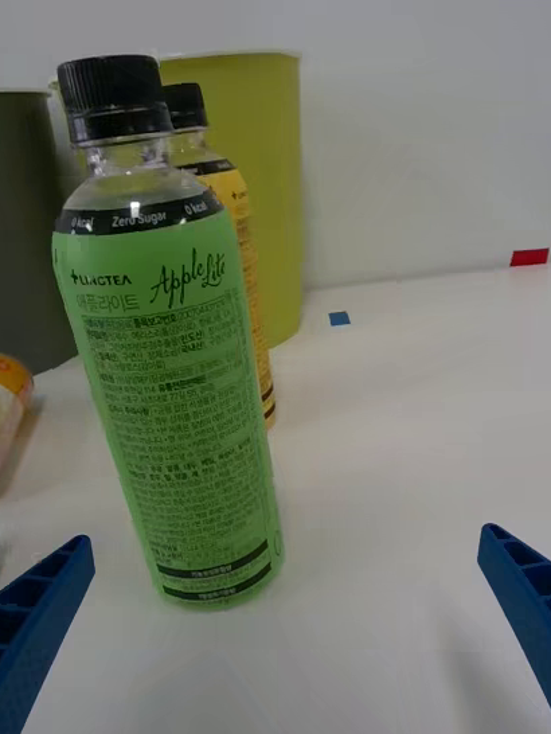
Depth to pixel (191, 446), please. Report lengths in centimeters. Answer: roughly 18.6 cm
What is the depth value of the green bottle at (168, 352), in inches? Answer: roughly 6.7 in
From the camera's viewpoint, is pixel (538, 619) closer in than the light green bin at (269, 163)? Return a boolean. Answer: true
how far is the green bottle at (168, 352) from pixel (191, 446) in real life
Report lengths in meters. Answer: roughly 0.037 m
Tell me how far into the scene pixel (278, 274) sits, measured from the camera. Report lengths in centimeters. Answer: roughly 46.1 cm
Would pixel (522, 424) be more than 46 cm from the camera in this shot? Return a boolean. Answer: false
